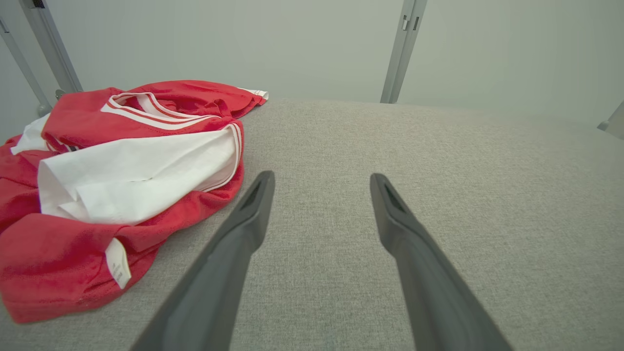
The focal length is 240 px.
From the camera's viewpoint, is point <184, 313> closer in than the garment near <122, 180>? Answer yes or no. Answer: yes
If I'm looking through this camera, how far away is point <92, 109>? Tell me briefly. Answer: In this image, the depth of point <92, 109> is roughly 24.4 centimetres.
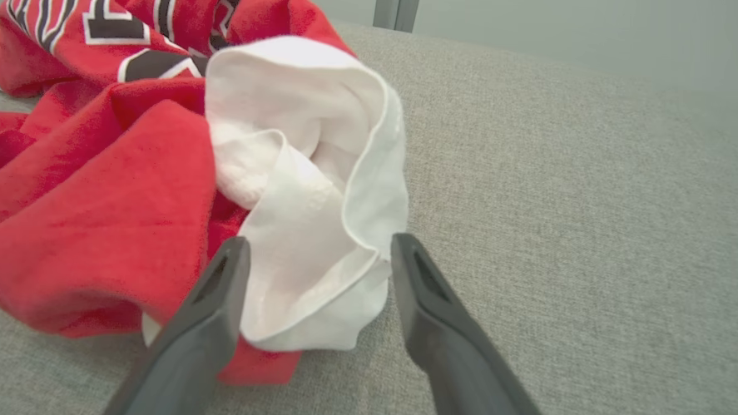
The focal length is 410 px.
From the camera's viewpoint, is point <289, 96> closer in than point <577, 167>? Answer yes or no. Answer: yes
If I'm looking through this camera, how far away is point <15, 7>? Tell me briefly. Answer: In this image, the depth of point <15, 7> is roughly 15.8 centimetres.
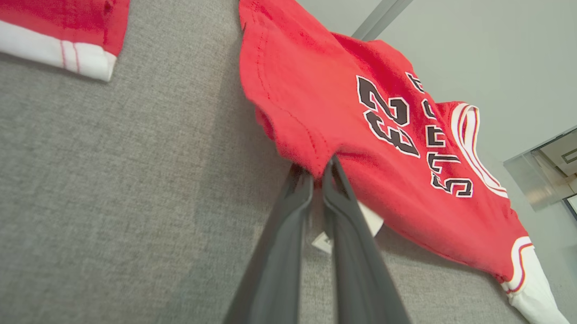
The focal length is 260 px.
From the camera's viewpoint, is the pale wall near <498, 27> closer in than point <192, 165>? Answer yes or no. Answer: no
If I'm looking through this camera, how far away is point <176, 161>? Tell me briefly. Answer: In this image, the depth of point <176, 161> is roughly 12.3 centimetres.
